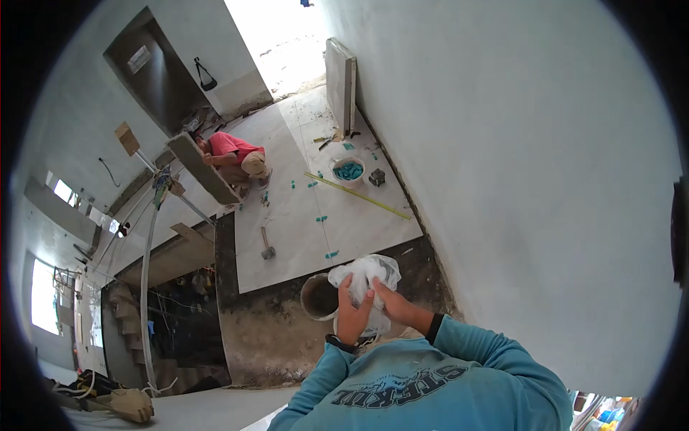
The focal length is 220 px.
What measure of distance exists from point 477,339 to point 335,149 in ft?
5.753

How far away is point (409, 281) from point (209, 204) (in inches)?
76.23

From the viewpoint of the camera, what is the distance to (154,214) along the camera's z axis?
3.206 ft

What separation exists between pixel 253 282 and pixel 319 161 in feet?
3.691

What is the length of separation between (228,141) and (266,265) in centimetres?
96.7

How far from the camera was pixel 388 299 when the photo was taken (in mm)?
418

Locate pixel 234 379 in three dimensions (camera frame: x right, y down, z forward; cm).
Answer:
(-86.1, 109.3, 120.0)

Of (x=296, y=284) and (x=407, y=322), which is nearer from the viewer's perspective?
(x=407, y=322)

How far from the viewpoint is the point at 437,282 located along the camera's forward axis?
1328 mm

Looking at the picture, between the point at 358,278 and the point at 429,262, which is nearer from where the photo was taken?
the point at 358,278

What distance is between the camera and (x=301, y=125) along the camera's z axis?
2.046 metres

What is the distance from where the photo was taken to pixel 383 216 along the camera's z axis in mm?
1531

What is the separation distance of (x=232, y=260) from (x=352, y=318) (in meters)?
1.470

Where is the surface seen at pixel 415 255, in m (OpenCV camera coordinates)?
(0.436, 0.158, 1.434)

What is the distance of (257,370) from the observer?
1.253 meters

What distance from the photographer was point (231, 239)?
1.623m

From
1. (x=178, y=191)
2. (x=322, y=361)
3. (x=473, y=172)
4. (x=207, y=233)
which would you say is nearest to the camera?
(x=322, y=361)

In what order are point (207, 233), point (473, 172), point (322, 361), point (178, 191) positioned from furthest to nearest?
point (207, 233) > point (178, 191) > point (473, 172) > point (322, 361)

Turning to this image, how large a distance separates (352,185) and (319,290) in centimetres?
79.4

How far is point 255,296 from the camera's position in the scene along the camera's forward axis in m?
1.470

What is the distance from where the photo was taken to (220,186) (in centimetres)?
136.7

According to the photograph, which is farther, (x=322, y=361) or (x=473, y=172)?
(x=473, y=172)

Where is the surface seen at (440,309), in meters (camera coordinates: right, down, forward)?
(0.577, 0.496, 1.282)
